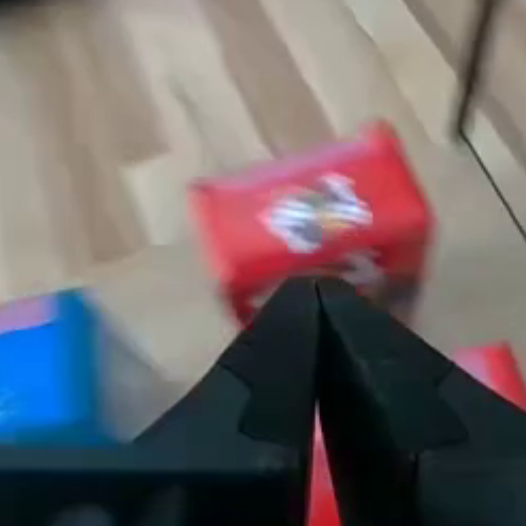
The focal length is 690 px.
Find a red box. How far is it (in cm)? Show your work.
Location: (322, 214)
Edges: (217, 277), (428, 210)
Apparent span = sqrt((428 - 217)^2 + (277 - 210)^2) = 221 px
Actual span: about 6.8 cm
Depth = focal length * actual span / apparent span = 690 * 6.8 / 221 = 21.2 cm
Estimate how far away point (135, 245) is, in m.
0.413
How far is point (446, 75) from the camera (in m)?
0.442
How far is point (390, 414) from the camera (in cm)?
6.5
